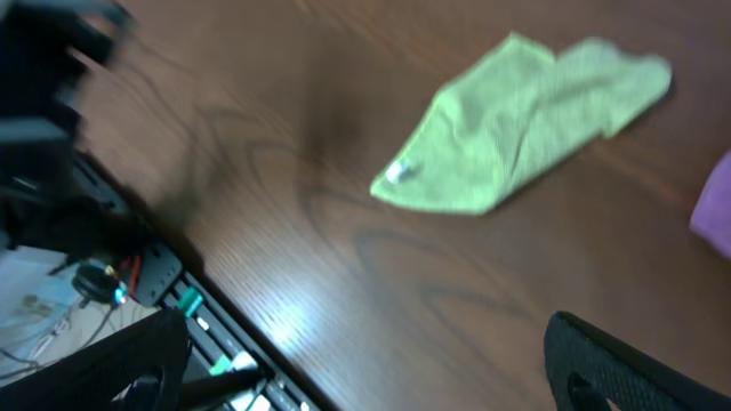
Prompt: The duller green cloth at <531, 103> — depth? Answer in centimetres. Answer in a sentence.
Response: The duller green cloth at <531, 103> has a depth from the camera of 38.9 cm.

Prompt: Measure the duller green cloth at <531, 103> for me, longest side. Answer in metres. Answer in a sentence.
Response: At full length, the duller green cloth at <531, 103> measures close to 0.316 m.

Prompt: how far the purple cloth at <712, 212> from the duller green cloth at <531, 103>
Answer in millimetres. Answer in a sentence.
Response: The 3D distance between the purple cloth at <712, 212> and the duller green cloth at <531, 103> comes to 192 mm.

